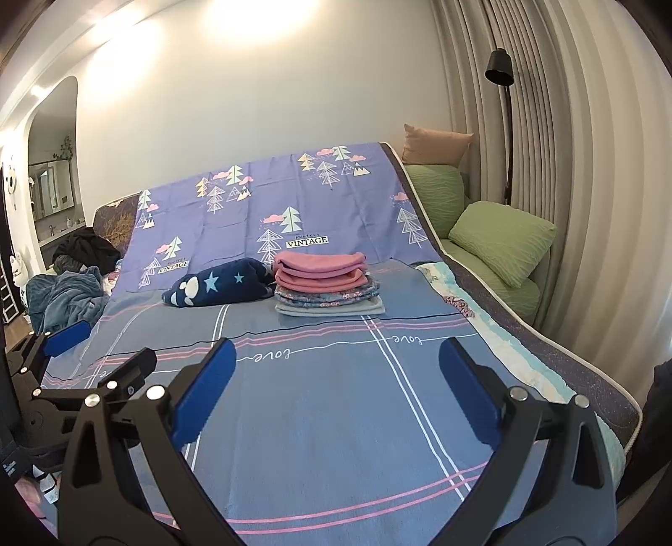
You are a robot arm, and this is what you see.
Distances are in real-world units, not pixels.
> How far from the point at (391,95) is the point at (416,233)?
around 90.9 centimetres
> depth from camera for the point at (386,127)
around 135.4 centimetres
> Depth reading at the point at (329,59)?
around 117.1 centimetres
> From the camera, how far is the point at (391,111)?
around 132.2 centimetres
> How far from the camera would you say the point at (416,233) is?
around 107.1 centimetres
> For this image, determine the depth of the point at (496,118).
around 98.2 centimetres
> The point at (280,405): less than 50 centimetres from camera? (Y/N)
Y
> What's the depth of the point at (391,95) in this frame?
around 128.5 centimetres
